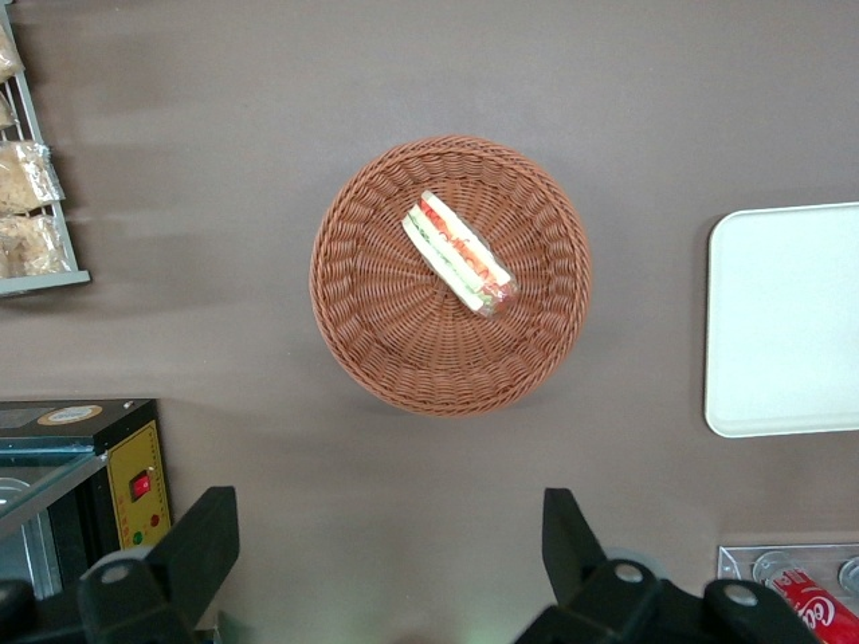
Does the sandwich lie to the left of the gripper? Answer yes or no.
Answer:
No.
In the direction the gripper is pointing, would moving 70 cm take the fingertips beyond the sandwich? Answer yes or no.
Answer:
Yes.
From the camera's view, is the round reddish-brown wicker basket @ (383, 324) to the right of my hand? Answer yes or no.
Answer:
No.
